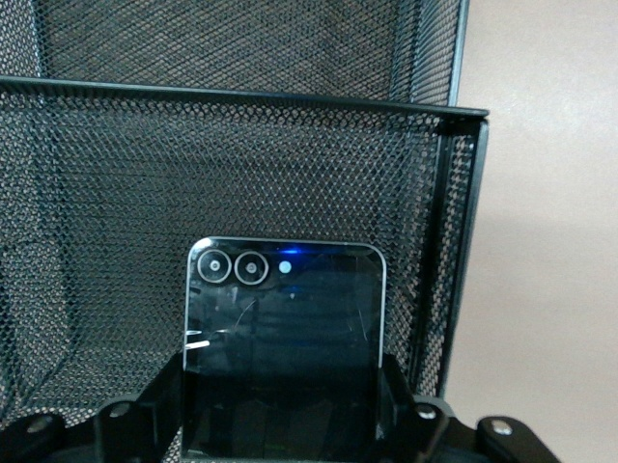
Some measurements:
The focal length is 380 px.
The lavender-white phone near [286, 347] and the surface at [57, 46] are 259mm apart.
In the depth comparison of the surface at [305, 442] and the surface at [293, 39], the closer one is the surface at [305, 442].
Depth-wise, the surface at [475, 318] exceeds the surface at [409, 428] by 201mm.
Of the lavender-white phone near [286, 347] and the surface at [137, 17], the shallower in depth is the lavender-white phone near [286, 347].
From where the picture was taken, the surface at [57, 46] is about 250mm away.
The distance separating the surface at [528, 336] and the surface at [475, 318] is roughly 49mm.
The surface at [528, 336] appears at a camera distance of 308mm.
